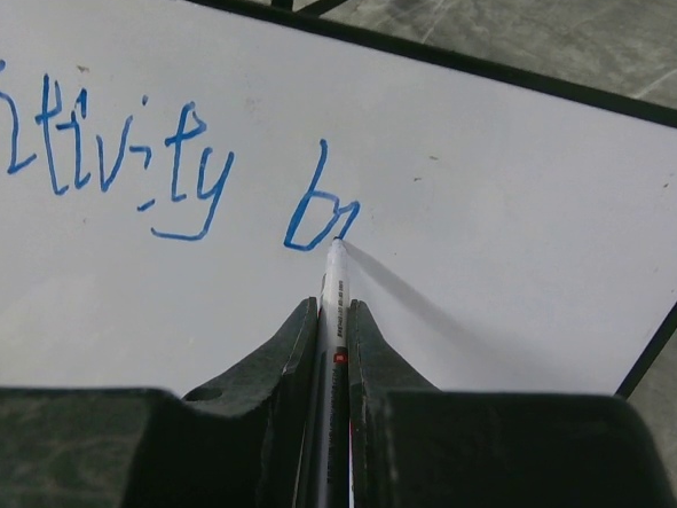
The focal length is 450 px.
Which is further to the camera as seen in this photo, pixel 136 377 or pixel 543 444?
pixel 136 377

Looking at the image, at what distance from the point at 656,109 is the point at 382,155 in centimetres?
9.8

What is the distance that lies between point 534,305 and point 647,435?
16.7cm

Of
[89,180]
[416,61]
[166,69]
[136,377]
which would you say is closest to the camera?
[416,61]

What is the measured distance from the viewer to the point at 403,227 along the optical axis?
189mm

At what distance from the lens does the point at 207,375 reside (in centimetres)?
24.2

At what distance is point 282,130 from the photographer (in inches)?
7.31

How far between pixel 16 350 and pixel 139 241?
0.391ft

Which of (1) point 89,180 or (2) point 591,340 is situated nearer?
(2) point 591,340

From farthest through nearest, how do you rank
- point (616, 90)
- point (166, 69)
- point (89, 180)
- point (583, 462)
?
1. point (616, 90)
2. point (89, 180)
3. point (166, 69)
4. point (583, 462)

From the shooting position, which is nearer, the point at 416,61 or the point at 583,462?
the point at 583,462

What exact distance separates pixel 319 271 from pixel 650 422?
0.245 m

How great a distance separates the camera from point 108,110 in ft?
0.657

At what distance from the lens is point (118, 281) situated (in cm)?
23.3

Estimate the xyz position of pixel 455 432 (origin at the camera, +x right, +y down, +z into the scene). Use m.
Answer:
(0.009, 0.013, 0.033)

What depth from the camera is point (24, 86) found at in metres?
0.205

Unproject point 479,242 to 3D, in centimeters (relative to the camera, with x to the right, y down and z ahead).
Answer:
(5.8, -0.5, 18.4)

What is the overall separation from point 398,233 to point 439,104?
54 mm

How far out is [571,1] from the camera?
0.363 metres

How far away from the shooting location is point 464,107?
0.167 meters

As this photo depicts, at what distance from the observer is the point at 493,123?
0.167 metres

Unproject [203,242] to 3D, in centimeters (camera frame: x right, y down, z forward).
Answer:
(-6.4, -0.5, 21.4)

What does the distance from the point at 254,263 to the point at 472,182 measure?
4.07 inches
